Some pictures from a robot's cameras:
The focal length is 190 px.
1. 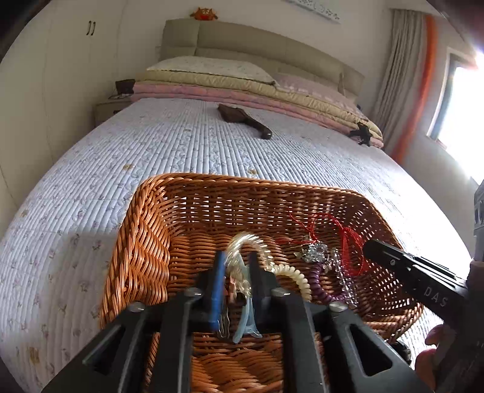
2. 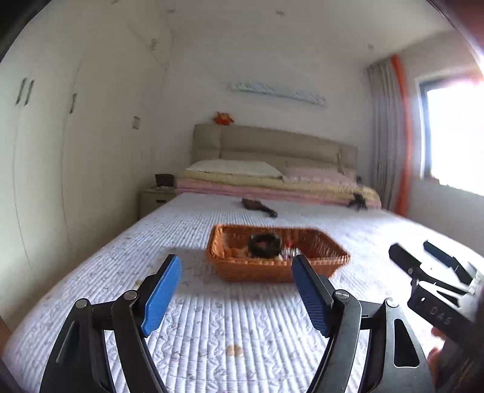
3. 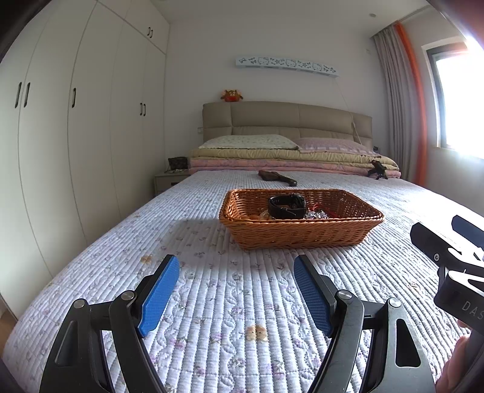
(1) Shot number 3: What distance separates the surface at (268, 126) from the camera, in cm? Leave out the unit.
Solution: 167.1
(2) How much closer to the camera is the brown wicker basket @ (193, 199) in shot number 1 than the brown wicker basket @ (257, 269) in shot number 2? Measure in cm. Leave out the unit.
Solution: 12.5
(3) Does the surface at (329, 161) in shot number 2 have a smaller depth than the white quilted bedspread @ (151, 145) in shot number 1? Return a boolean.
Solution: false
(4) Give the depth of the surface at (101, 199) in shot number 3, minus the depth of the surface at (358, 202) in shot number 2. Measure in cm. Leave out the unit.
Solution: -23.7
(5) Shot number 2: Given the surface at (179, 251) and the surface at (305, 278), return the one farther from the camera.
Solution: surface at (179, 251)
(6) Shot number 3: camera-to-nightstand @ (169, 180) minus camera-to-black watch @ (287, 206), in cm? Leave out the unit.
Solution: 136.5
